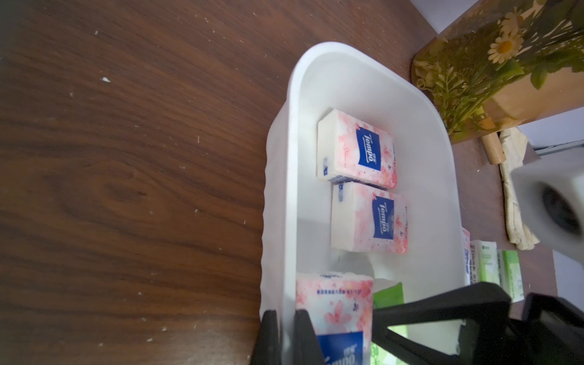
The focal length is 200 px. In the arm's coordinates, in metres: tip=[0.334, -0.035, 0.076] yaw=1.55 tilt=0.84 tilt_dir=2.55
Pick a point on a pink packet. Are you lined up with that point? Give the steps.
Pink packet: at (370, 212)
Spot straight below the gripper: (249, 291)
Offset right in the picture ≈ 0.092 m
Offset up in the picture ≈ 0.054 m
Picture right, in the arm's axes = (cos(yaw), sin(yaw)) = (cos(1.55), sin(1.55)) = (0.021, 1.000)
Picture up, in the arm's axes = (-sin(yaw), cos(yaw)) = (-1.000, 0.021)
Move = offset right × picture right + offset up × picture up = 0.092 × (0.021, 1.000) + 0.054 × (-1.000, 0.021) = (-0.052, 0.093) m
Target = tip + move = (0.334, -0.035) + (-0.052, 0.093) = (0.282, 0.058) m
Length of the move = √((-0.052)² + 0.093²) = 0.107 m
Lined up (within 0.02 m)? 0.107 ≥ 0.02, so no
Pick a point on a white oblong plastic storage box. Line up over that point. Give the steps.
White oblong plastic storage box: at (337, 79)
Spot straight below the gripper: (249, 291)
Offset right in the picture ≈ 0.049 m
Offset up in the picture ≈ 0.147 m
Picture right, in the arm's axes = (cos(yaw), sin(yaw)) = (cos(1.55), sin(1.55)) = (0.021, 1.000)
Picture up, in the arm's axes = (-sin(yaw), cos(yaw)) = (-1.000, 0.021)
Move = offset right × picture right + offset up × picture up = 0.049 × (0.021, 1.000) + 0.147 × (-1.000, 0.021) = (-0.146, 0.052) m
Target = tip + move = (0.334, -0.035) + (-0.146, 0.052) = (0.188, 0.017) m
Length of the move = √((-0.146)² + 0.052²) = 0.155 m
Lined up before moving (within 0.02 m)? 0.155 ≥ 0.02, so no
